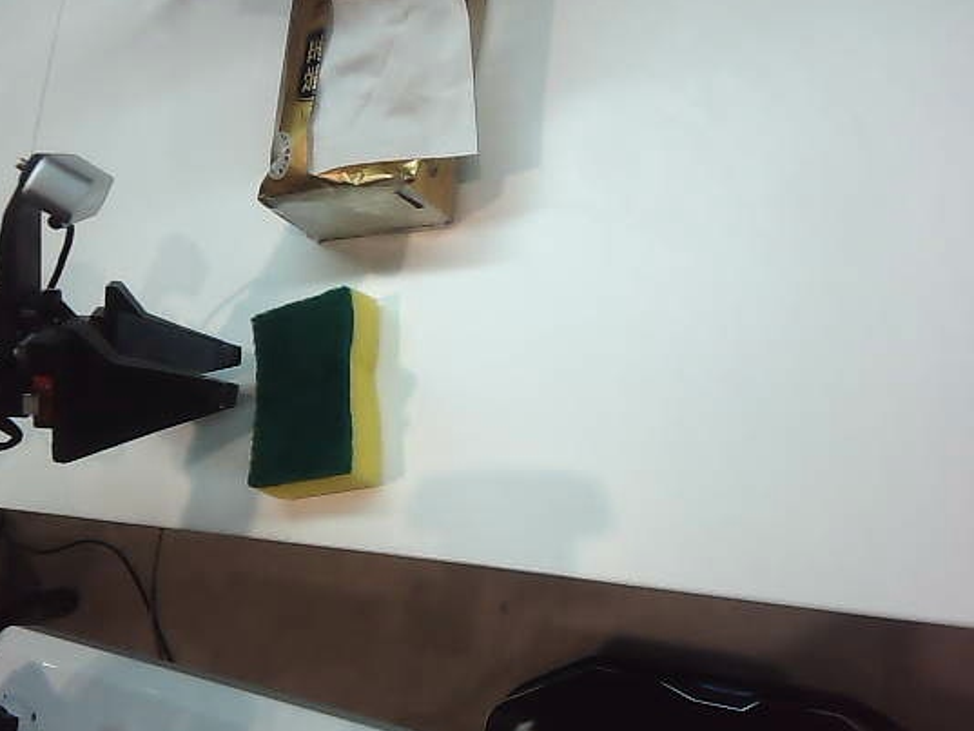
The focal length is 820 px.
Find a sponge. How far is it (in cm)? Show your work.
Position in the image: (318, 427)
Endpoints: (314, 298), (314, 494)
Size in pixels = 494 - 298 = 196 px
Physical size ≈ 10.6 cm
Depth = focal length · physical size / size in pixels = 820 · 10.6 / 196 = 44.3 cm
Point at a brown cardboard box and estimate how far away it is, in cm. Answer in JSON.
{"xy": [396, 194], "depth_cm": 41.5}
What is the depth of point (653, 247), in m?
0.371
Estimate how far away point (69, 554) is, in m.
1.846
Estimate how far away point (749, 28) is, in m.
0.364
